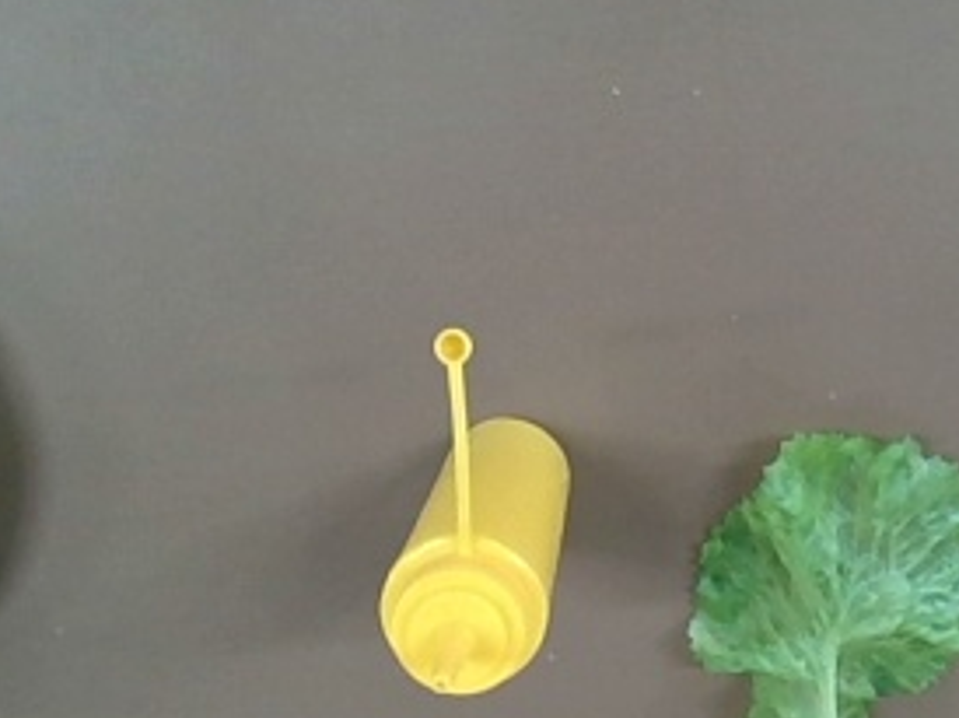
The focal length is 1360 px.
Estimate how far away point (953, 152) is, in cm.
48.0
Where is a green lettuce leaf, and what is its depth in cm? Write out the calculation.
Location: (859, 576)
Opposite edges: (700, 567), (925, 689)
Span in pixels = √((925 − 700)² + (689 − 567)²) = 256 px
Physical span ≈ 10.2 cm
Distance = focal length × physical span ÷ span in pixels = 1360 × 10.2 ÷ 256 = 54.2 cm
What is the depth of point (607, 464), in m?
0.515
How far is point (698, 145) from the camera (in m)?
0.482
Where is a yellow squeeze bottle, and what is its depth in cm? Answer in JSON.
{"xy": [470, 579], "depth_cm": 37.1}
